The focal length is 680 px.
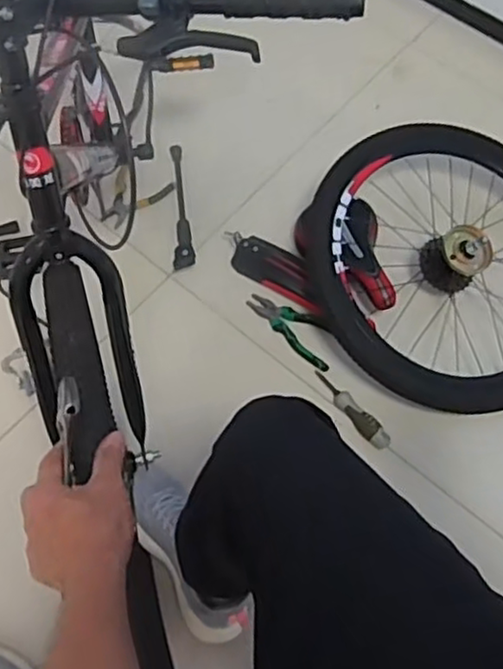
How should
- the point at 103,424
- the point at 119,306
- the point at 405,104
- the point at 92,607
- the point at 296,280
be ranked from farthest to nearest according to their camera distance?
the point at 405,104 → the point at 296,280 → the point at 119,306 → the point at 103,424 → the point at 92,607

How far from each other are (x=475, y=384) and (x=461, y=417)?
8.4 centimetres

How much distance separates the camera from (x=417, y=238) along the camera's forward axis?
1246mm

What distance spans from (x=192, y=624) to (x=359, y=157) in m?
0.812

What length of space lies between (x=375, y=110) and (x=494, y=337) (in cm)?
57.4

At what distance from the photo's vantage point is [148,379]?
3.986ft

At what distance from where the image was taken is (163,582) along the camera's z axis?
3.386 ft

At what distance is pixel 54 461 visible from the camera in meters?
0.609

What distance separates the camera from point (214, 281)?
126.8 cm

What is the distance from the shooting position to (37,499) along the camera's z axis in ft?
1.898

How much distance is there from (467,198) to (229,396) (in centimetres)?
58.4

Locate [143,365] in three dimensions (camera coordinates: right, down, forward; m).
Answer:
(-0.192, 0.054, 1.220)

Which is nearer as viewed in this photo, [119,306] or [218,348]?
[119,306]

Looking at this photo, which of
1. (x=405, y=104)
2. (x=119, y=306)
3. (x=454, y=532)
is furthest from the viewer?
(x=405, y=104)

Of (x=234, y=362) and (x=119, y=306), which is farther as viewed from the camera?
(x=234, y=362)

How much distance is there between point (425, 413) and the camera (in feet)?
3.704

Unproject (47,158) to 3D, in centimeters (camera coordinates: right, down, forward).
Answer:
(-19.3, -16.8, 63.7)

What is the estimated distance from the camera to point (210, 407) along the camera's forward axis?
1.216 m

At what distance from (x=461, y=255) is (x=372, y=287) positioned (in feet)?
0.516

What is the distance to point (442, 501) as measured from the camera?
114.2cm

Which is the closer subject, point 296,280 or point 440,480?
point 440,480

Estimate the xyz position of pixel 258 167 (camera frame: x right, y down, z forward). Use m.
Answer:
(0.015, -0.346, 1.394)

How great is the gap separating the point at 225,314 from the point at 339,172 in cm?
32.8
